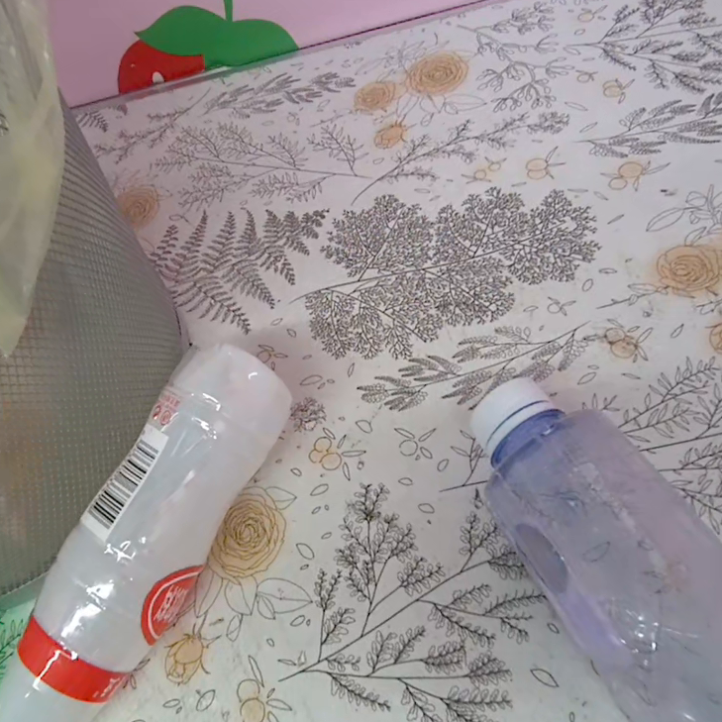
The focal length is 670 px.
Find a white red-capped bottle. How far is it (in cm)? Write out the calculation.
Position in the image: (117, 588)
Edge pixels: (57, 560), (166, 630)
Size in the image = √((166 - 57)² + (630 - 560)²) = 130 px
Real size ≈ 5.1 cm
Depth = focal length · real size / size in the image = 670 · 5.1 / 130 = 26.3 cm
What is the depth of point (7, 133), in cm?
19.3
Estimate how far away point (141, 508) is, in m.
0.266
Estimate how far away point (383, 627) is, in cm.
27.4
